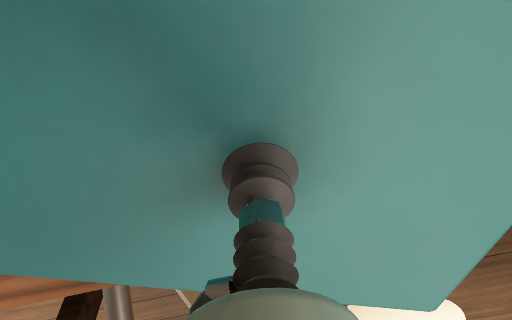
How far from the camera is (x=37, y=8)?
92mm

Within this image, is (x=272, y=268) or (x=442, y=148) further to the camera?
(x=442, y=148)

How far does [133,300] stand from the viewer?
4.697 feet

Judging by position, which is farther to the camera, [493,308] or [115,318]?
[493,308]

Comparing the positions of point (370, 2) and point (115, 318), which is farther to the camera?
point (115, 318)

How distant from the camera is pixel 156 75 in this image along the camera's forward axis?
0.103 m

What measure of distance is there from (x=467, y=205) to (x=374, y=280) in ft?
0.166

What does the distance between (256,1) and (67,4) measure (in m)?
0.044

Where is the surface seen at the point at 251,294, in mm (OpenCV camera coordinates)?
(-1, 24, 69)

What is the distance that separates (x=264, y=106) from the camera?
11.0cm

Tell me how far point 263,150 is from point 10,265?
0.367 ft

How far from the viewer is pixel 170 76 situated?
0.104 m

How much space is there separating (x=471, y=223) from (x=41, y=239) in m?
0.159

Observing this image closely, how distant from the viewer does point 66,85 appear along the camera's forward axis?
0.104 m

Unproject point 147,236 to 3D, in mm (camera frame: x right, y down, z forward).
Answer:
(-40, 28, 143)

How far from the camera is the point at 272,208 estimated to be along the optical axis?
105 millimetres

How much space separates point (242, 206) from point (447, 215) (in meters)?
0.079

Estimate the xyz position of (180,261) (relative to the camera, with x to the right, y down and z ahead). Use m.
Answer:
(-0.030, 0.040, 0.153)

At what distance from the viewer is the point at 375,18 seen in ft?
0.314

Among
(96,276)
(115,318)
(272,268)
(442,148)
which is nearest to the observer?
(272,268)

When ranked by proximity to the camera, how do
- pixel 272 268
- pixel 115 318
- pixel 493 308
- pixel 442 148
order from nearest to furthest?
pixel 272 268
pixel 442 148
pixel 115 318
pixel 493 308

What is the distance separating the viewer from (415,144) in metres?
0.120

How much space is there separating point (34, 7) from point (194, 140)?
2.04 inches
